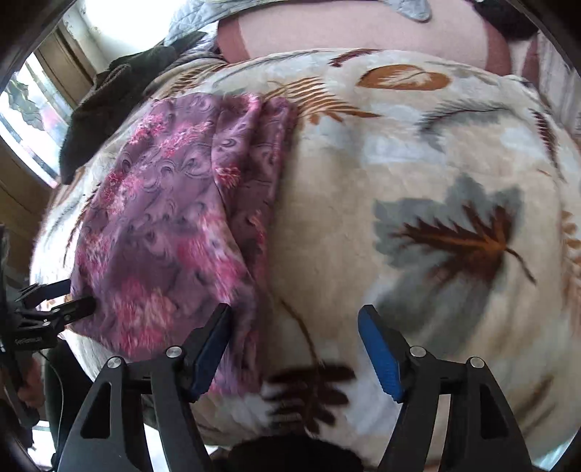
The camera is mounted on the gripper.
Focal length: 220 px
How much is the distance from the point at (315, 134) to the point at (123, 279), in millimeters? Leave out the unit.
172

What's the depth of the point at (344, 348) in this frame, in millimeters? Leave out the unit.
85

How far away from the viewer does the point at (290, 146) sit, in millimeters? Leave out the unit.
154

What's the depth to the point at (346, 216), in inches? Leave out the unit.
4.5

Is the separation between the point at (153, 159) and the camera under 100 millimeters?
no

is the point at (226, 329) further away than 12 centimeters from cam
no

